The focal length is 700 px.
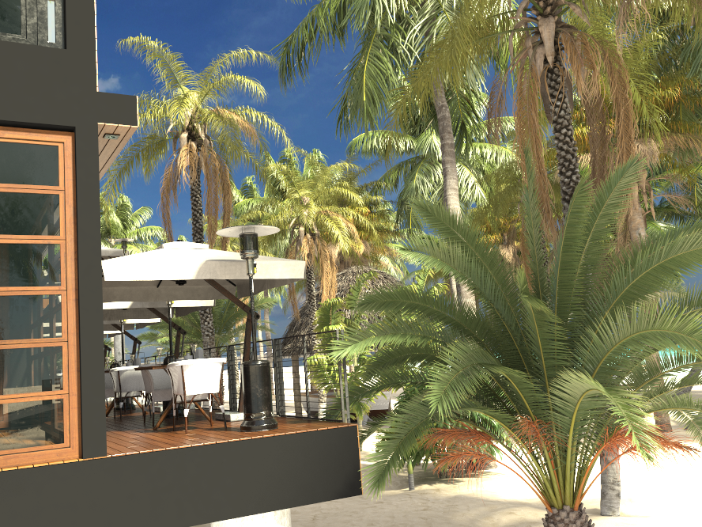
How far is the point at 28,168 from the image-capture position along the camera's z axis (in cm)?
613

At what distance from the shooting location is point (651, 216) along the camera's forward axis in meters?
34.1

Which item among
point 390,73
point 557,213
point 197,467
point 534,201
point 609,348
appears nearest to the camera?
point 197,467

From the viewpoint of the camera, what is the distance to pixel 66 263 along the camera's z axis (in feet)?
20.2

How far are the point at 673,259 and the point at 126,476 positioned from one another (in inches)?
217

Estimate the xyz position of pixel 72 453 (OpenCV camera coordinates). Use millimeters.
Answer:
(-2381, 1617, 5950)

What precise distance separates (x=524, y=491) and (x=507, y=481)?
1.13 meters

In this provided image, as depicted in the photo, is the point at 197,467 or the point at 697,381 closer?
the point at 197,467

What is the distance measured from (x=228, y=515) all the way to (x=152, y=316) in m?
7.33

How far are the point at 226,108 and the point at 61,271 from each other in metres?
17.7

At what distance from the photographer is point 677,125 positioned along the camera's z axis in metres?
19.7

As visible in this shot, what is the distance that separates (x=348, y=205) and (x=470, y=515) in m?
24.9

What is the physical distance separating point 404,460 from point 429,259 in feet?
24.9

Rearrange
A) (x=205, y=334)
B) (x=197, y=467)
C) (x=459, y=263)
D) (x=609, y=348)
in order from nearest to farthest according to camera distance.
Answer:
(x=197, y=467) < (x=609, y=348) < (x=459, y=263) < (x=205, y=334)

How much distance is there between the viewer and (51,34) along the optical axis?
640cm

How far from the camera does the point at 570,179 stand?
10339 millimetres

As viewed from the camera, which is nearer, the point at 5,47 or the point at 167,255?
the point at 5,47

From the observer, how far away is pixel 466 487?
505 inches

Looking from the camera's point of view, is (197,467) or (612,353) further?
(612,353)

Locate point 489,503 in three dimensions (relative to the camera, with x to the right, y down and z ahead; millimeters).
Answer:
(2160, 3739, 10978)

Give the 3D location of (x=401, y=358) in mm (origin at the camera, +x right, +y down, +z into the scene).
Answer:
(669, 1271, 9375)

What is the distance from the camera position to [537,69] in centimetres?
1034

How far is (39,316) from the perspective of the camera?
6.01 m
